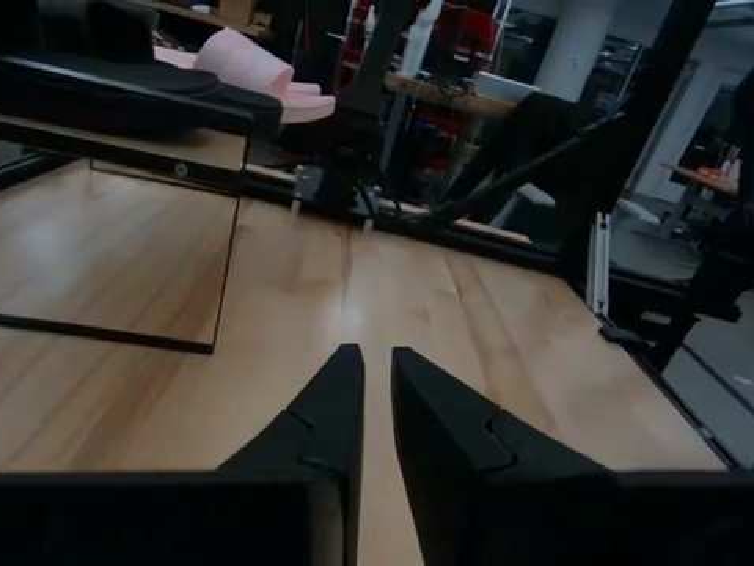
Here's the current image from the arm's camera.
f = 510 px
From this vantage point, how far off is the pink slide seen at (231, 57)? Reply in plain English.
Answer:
Measured from the camera, the pink slide seen at (231, 57) is 0.472 meters away.
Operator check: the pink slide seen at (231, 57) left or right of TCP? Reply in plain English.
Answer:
Aligning the TCP with the pink slide seen at (231, 57) requires a shift to the left.
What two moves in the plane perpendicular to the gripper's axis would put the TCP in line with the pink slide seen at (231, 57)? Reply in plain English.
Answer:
The alignment correction needed for the pink slide seen at (231, 57) in the gripper's frame is 0.105 meters to the left and 0.096 meters up.
